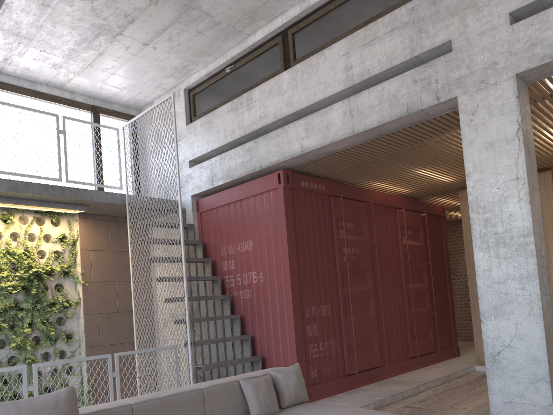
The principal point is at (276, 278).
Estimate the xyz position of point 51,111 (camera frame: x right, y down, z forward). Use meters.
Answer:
(-3.53, -2.63, 7.44)

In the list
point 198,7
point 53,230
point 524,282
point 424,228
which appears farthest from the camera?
point 424,228

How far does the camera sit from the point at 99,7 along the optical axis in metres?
5.68

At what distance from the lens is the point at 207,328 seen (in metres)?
7.23

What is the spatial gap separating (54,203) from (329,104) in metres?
3.98

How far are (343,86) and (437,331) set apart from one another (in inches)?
201

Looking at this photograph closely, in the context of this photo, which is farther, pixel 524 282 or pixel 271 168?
pixel 271 168

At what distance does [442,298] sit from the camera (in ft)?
30.8

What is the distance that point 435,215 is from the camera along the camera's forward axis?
9508 mm

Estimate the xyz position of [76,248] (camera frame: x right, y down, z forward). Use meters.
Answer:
(-3.13, -0.47, 7.42)

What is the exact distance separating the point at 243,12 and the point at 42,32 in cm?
259

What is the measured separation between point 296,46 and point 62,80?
3.77 m

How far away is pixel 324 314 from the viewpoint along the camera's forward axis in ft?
21.9

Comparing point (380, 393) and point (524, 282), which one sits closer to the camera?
point (524, 282)

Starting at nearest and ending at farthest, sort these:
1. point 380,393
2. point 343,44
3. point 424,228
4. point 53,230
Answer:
point 343,44 → point 380,393 → point 53,230 → point 424,228

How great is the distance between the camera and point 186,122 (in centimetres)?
758

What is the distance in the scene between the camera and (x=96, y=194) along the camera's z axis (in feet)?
22.2

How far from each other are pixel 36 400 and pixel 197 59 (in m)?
5.79

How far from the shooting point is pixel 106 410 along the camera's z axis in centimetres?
319

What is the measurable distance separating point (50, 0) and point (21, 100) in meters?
2.12

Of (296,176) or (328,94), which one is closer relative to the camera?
(328,94)

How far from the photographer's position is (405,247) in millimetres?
8432

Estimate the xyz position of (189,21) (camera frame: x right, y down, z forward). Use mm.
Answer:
(-1119, -3304, 6078)
